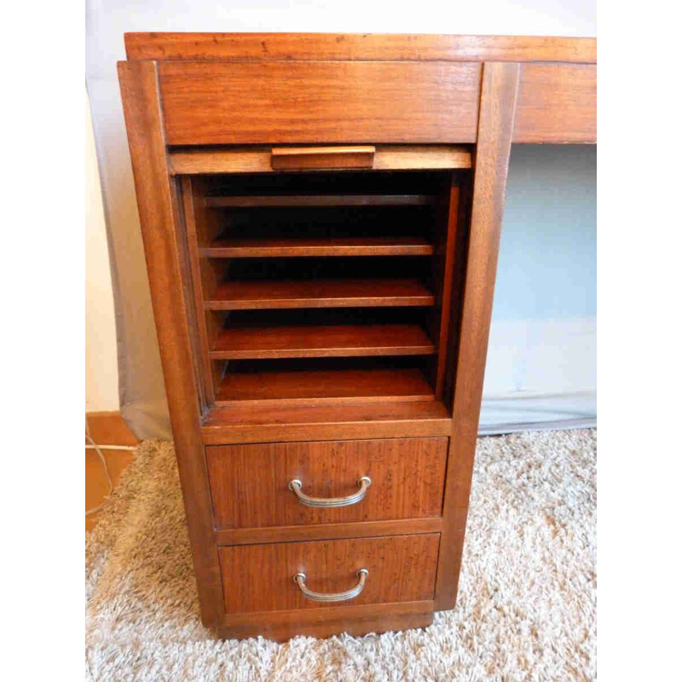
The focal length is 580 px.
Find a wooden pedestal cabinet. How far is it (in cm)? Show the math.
Position in the image: (332, 302)
Opposite edges: (302, 630), (353, 37)
Apparent size = √((353 - 302)² + (630 - 37)²) = 595 px
Physical size ≈ 71.3 cm
Depth = focal length × physical size / apparent size = 580 × 71.3 / 595 = 69.5 cm
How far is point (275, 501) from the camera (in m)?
0.723
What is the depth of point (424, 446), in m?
0.710
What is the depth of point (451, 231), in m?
0.646
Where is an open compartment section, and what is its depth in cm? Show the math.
Position in the image: (326, 285)
Opposite edges: (195, 287), (456, 285)
Apparent size = √((456 - 195)² + (287 - 285)²) = 261 px
Physical size ≈ 33.7 cm
Depth = focal length × physical size / apparent size = 580 × 33.7 / 261 = 74.9 cm
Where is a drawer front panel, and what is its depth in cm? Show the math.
Position in the image: (319, 102)
Opposite edges: (163, 102), (477, 102)
Apparent size = 477 - 163 = 314 px
Physical size ≈ 31.1 cm
Depth = focal length × physical size / apparent size = 580 × 31.1 / 314 = 57.4 cm
